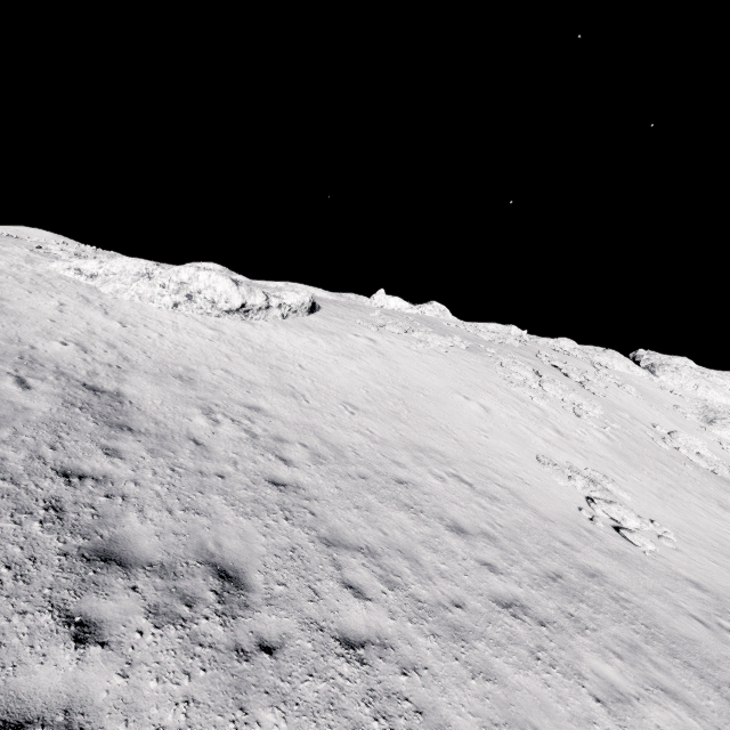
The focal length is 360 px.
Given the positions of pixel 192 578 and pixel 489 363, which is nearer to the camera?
pixel 192 578

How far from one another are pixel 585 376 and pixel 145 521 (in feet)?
128

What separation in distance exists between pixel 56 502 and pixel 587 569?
13.0 metres

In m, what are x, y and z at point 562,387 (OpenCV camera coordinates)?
(14.90, 1.67, 27.48)

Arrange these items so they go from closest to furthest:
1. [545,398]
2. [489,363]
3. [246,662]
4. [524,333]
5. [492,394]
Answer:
1. [246,662]
2. [492,394]
3. [545,398]
4. [489,363]
5. [524,333]

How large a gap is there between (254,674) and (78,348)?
12.1 meters

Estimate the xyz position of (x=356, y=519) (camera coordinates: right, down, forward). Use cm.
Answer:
(-21, 379, 896)

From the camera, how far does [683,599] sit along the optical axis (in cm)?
1092

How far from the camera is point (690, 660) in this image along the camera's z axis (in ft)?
27.9

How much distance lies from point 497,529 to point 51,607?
1029 centimetres

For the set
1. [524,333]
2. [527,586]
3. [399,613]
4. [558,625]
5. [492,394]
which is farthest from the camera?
[524,333]

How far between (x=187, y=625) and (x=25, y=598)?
1963 millimetres

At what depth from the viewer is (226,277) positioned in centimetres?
2108

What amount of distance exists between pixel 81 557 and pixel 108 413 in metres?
4.83

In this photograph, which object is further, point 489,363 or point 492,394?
point 489,363

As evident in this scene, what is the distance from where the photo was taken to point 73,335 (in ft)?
43.6

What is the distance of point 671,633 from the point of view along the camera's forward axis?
30.2 ft

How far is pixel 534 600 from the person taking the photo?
28.2 ft

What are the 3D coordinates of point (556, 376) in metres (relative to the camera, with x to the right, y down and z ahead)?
(16.44, 1.03, 31.41)

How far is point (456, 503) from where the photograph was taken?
37.6 ft

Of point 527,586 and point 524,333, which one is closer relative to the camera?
point 527,586

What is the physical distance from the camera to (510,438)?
1820 centimetres

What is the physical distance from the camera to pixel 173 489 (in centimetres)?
748
